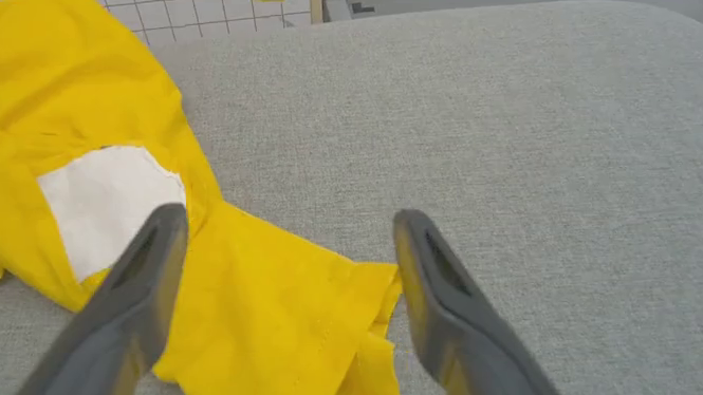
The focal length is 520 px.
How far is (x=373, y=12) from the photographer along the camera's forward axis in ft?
3.595

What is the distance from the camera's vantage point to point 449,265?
9.3 cm

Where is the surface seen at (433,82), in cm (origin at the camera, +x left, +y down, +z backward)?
(-5.0, -7.1, -32.8)

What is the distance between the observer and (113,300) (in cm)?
7.5

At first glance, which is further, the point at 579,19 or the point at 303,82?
the point at 579,19

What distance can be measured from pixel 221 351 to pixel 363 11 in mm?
1013

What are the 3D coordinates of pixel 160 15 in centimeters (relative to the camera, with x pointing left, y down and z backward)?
(32.1, -31.1, -83.9)

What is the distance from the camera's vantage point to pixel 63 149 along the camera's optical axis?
0.233 meters

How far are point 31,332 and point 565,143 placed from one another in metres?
0.274

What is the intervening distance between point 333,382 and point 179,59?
0.891 ft

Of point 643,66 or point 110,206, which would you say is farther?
point 643,66

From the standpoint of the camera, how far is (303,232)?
0.775ft

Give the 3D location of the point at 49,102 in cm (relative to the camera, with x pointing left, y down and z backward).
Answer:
(16.8, -5.3, -26.9)

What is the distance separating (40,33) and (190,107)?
4.02 inches

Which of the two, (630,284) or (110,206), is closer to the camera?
(110,206)

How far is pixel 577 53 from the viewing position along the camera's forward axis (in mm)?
359

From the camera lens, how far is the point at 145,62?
0.295 meters

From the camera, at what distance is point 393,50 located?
1.191ft

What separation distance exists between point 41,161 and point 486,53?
0.278 meters

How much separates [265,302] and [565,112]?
209 millimetres

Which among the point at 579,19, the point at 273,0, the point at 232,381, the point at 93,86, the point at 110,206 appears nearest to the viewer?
the point at 232,381

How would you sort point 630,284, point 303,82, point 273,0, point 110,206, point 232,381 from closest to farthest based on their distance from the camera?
point 232,381
point 110,206
point 630,284
point 303,82
point 273,0

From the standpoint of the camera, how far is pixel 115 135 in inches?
10.12
